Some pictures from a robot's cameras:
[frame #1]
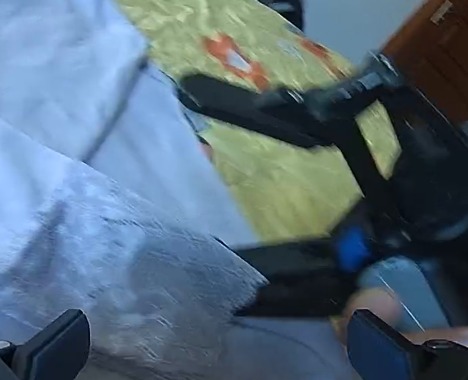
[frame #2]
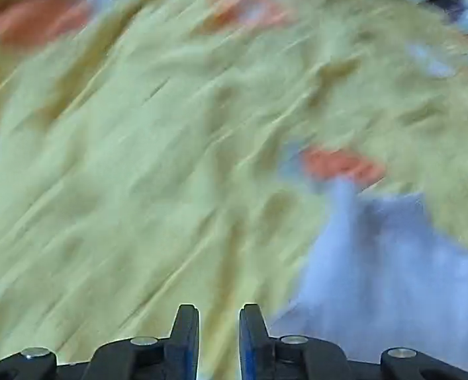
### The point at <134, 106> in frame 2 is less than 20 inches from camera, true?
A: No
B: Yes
B: Yes

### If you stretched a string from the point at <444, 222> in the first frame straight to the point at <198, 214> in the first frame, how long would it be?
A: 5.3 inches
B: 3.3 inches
A: 5.3 inches

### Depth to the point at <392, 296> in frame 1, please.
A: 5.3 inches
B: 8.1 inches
B: 8.1 inches

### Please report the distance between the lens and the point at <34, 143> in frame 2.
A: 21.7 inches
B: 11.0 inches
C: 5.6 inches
B: 11.0 inches

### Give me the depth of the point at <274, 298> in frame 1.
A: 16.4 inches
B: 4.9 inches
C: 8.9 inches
C: 8.9 inches

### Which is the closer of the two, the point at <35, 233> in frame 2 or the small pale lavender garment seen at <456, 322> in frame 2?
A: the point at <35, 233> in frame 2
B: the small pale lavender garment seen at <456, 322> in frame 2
A: the point at <35, 233> in frame 2

